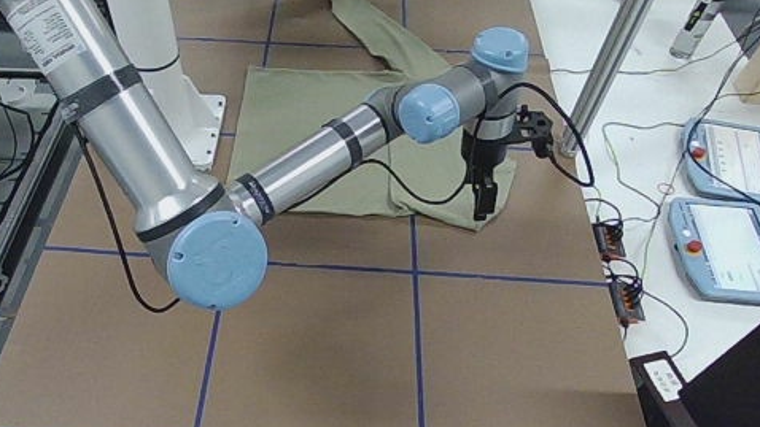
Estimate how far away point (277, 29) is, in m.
1.767
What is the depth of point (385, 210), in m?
1.330
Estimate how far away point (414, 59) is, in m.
1.674
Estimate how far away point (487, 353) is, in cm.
113.1
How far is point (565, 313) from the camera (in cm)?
118.4
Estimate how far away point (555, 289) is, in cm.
121.8
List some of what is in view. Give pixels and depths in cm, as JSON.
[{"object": "clear spray bottle", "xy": [695, 23], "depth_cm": 177.4}]
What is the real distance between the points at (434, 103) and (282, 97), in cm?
86.4
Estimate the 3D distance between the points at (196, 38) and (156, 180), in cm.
126.1
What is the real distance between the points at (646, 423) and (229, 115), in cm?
116.9
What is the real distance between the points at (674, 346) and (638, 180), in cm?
51.3
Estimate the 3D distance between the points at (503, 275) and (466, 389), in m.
0.286
